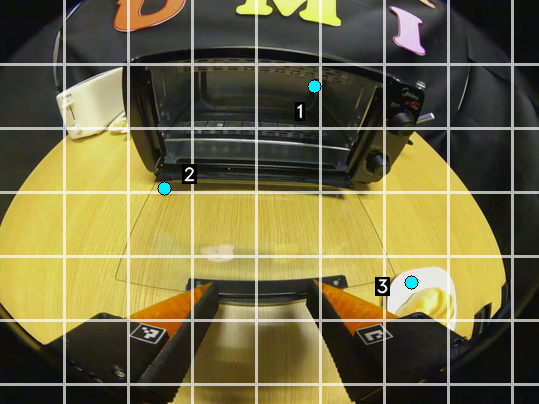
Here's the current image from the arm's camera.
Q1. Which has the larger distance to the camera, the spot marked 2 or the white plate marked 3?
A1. spot marked 2

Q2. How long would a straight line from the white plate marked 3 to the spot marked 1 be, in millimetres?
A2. 411

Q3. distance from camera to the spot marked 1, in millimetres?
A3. 340

